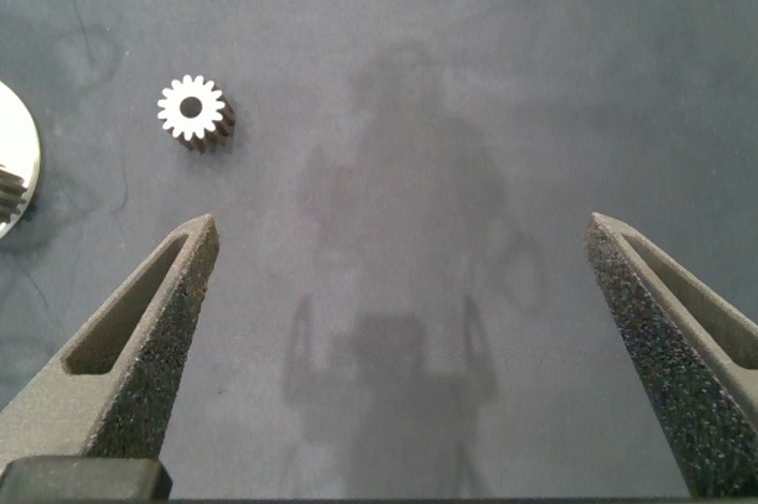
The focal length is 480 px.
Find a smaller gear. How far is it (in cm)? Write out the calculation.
Position in the image: (195, 113)
Endpoints: (176, 137), (218, 88)
Size in the image = √((218 - 176)² + (137 - 88)²) = 65 px
Actual size ≈ 4.0 cm
Distance = focal length · actual size / size in the image = 480 · 4.0 / 65 = 29.5 cm
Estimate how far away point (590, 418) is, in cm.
29.6
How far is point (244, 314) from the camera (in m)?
0.307
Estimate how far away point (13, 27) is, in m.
0.334
